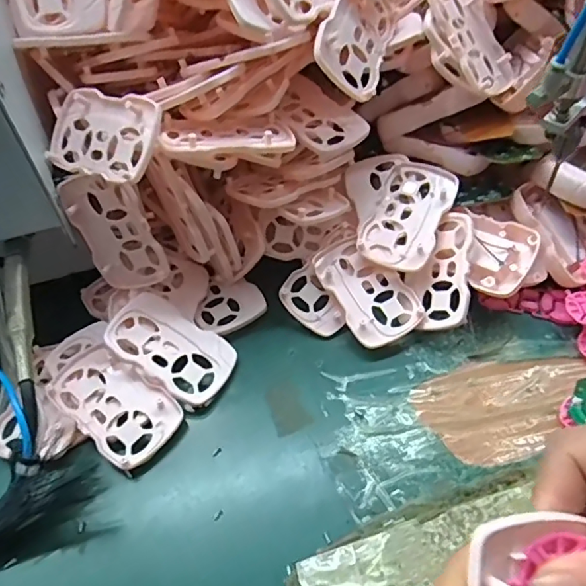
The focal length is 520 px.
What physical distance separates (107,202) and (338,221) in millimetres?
175

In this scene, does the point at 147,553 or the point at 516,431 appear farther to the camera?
the point at 516,431

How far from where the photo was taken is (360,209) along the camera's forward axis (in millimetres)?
410

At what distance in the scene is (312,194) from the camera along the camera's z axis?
40.3 cm

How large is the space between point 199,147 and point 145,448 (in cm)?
19.5

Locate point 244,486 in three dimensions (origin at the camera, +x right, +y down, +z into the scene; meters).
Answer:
(-0.030, 0.120, 0.325)

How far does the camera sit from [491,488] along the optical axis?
0.977 feet

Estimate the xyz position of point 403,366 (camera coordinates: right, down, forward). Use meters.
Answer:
(0.079, 0.052, 0.375)

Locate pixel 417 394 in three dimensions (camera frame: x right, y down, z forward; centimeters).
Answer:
(8.6, 7.0, 36.0)

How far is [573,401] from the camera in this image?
342mm

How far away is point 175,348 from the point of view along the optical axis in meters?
0.370

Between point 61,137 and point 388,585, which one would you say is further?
point 61,137

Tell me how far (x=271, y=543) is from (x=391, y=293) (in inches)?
7.51

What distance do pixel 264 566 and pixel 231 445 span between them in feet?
0.256

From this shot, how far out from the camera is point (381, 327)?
381 millimetres

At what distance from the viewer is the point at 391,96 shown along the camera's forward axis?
0.422 metres

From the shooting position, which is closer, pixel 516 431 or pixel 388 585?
pixel 388 585

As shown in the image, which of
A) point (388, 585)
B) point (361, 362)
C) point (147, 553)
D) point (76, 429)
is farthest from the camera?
point (361, 362)

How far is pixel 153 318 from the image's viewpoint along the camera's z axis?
37.6cm

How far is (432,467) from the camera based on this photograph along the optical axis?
12.81 inches

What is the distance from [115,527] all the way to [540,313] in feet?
1.086

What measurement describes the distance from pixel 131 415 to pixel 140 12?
266mm

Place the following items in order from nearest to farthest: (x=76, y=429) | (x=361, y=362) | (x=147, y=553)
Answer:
1. (x=147, y=553)
2. (x=76, y=429)
3. (x=361, y=362)
